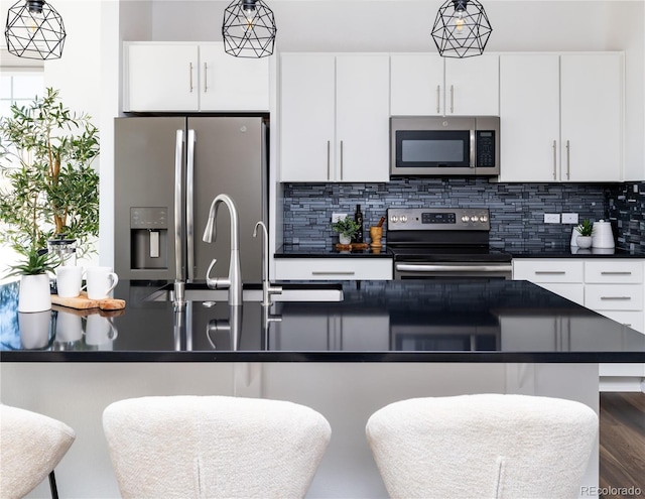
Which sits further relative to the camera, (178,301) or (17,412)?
(178,301)

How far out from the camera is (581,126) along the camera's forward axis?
4.30 meters

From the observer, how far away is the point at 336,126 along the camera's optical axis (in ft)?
14.3

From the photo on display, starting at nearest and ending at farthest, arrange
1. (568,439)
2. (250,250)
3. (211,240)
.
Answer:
(568,439) → (211,240) → (250,250)

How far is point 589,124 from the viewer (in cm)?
430

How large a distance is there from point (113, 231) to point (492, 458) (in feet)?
10.2

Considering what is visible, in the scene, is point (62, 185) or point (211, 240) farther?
point (62, 185)

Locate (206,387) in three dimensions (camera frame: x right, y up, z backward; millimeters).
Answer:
(-346, -410, -1929)

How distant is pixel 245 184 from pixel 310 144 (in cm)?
73

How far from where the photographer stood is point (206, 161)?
3.82 meters

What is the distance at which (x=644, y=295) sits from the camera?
408 centimetres

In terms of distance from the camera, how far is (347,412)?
195cm

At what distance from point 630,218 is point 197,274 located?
9.51ft

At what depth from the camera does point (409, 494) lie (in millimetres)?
1358

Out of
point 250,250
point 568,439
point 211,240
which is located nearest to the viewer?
point 568,439

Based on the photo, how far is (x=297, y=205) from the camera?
15.6 feet

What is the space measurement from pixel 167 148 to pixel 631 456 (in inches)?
115

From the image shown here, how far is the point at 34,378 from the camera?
1938mm

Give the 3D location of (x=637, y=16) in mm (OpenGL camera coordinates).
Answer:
(2000, 1478, -4121)

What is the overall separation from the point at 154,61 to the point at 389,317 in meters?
2.80

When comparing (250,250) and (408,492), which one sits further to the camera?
(250,250)

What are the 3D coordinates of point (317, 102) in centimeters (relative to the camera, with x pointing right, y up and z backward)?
(-3, 98, -434)

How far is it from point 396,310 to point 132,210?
2290 mm
